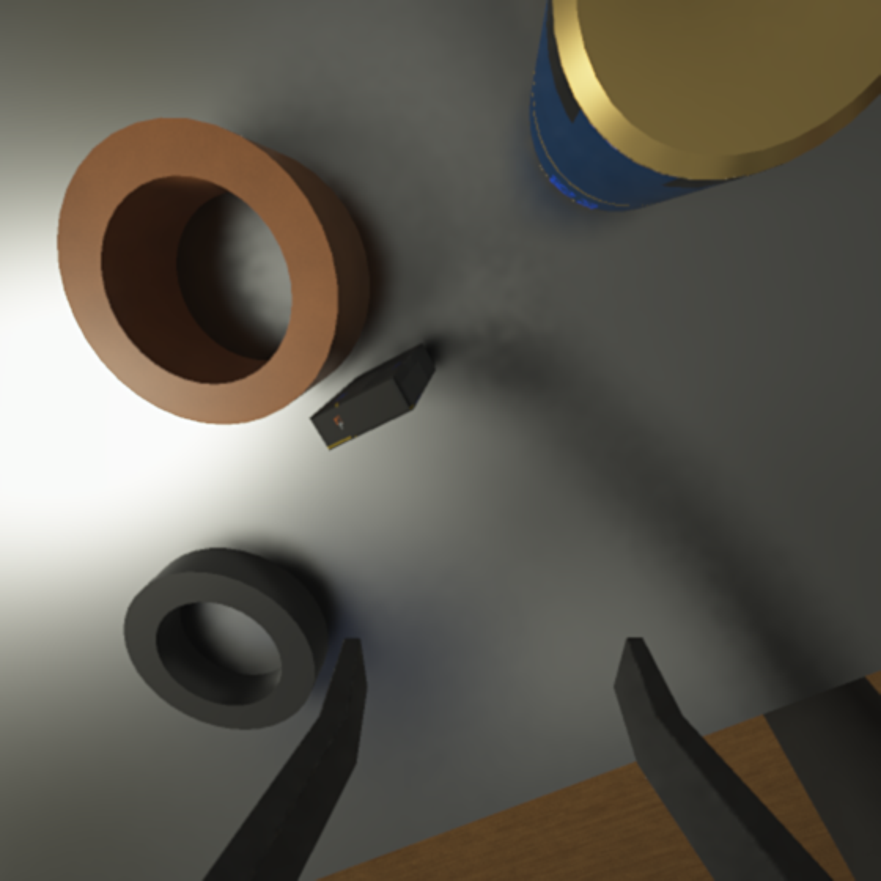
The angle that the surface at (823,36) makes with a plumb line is 90°.
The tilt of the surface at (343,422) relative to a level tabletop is 0°.
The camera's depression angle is 68°.
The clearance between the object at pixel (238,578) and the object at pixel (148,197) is 97 millimetres.
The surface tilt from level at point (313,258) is 0°.
